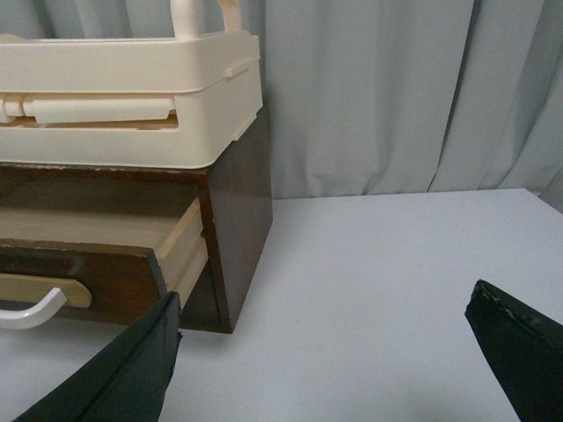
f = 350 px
The distance between the lens and the drawer located at x=98, y=268 is 24.7 cm.
Judging by eye, the spot at x=442, y=273 is 50.9 cm from the camera.
Ranking the spot at x=487, y=150 and the spot at x=317, y=335 by depth, the farther comes out as the spot at x=487, y=150.
